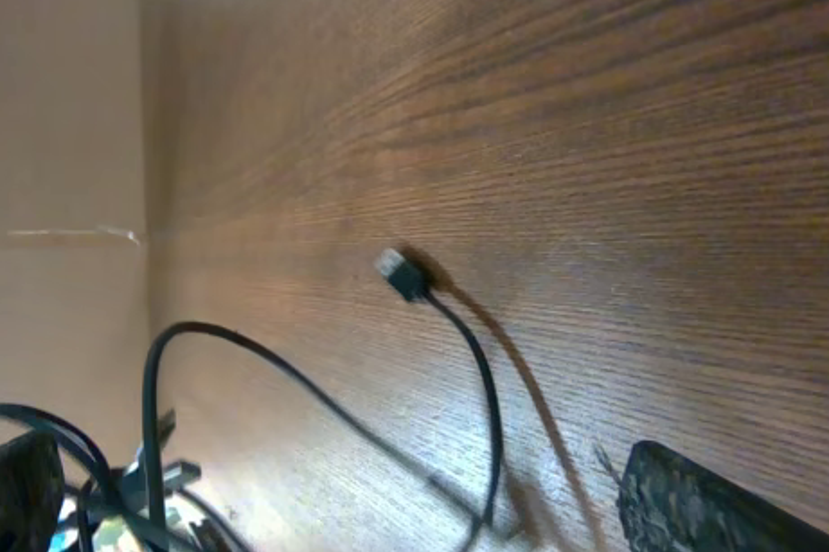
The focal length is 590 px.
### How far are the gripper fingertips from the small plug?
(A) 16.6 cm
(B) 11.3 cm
(A) 16.6 cm

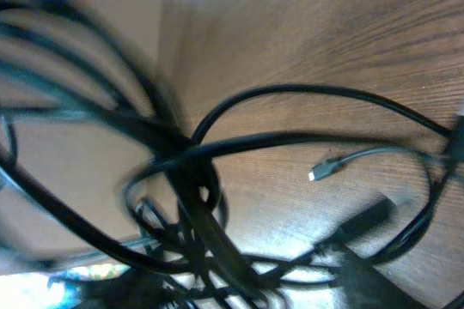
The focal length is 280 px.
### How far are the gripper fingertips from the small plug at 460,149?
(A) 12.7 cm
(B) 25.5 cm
(A) 12.7 cm

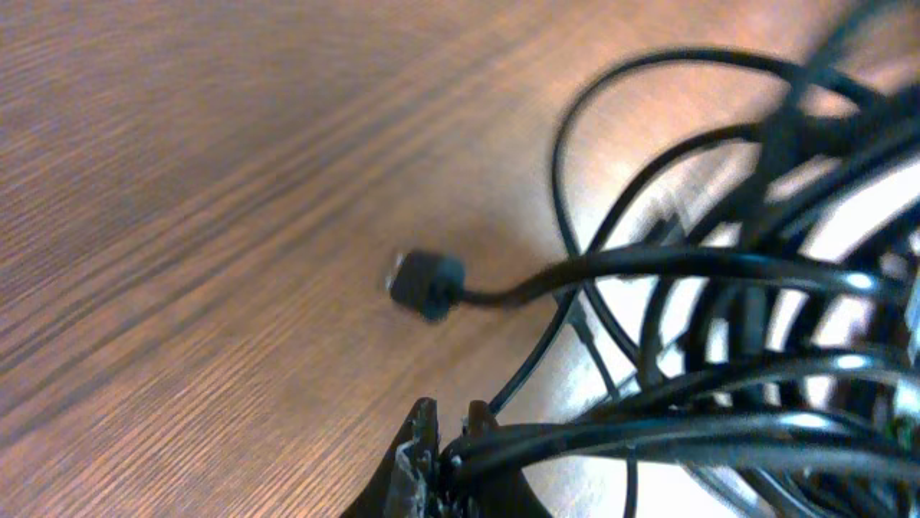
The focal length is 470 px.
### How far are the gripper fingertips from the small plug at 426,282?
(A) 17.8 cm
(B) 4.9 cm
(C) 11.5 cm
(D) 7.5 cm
(C) 11.5 cm

